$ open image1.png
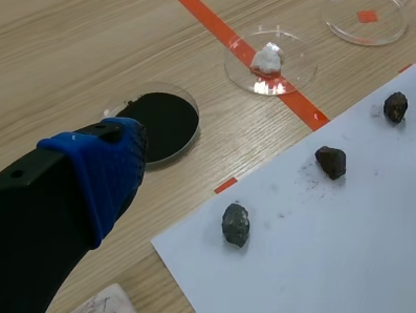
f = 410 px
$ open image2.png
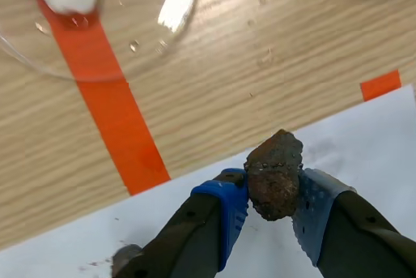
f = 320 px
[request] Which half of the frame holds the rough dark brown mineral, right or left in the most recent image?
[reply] right
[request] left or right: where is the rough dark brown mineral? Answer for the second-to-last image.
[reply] right
